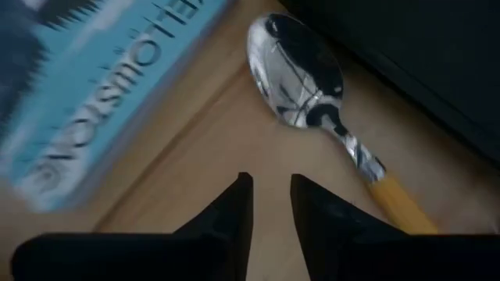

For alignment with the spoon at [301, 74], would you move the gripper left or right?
right
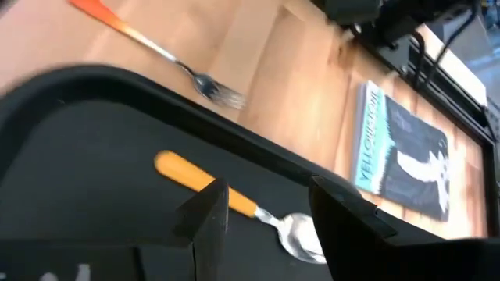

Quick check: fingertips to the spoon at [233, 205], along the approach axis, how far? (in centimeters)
approximately 9.2 cm
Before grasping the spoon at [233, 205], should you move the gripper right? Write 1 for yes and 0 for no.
0
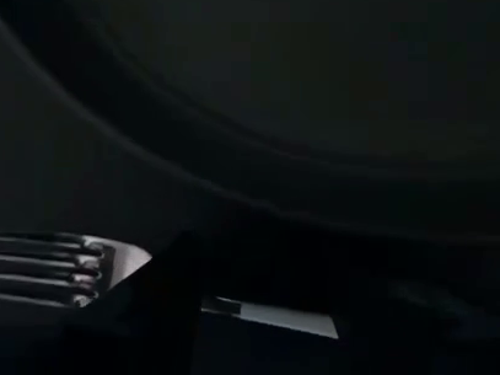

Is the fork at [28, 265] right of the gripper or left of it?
left
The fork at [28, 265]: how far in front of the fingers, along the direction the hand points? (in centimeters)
approximately 0.9 cm
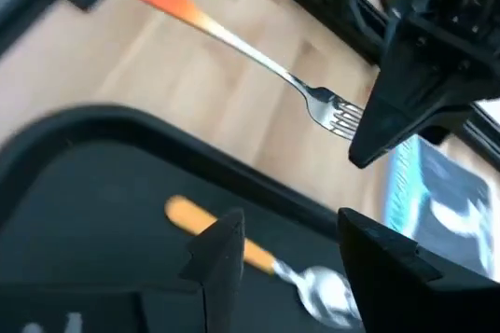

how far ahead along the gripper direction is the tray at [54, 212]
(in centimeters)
approximately 7.1 cm
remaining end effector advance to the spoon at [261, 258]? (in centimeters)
approximately 10.6 cm
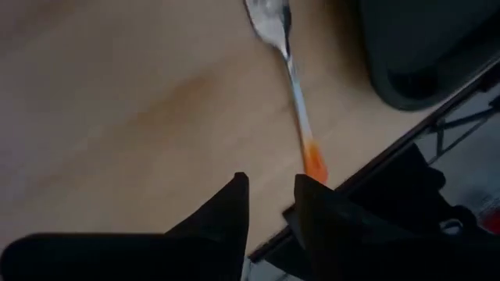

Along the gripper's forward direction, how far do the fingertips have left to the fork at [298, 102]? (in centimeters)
approximately 7.2 cm
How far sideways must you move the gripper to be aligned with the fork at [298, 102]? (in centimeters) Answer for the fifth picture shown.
2.1 cm to the right
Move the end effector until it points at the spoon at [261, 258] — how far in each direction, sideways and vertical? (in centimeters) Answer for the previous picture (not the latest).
1.5 cm to the left; 10.0 cm down
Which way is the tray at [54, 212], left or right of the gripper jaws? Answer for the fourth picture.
left
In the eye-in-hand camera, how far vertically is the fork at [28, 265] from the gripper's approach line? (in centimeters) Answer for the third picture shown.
0.8 cm down
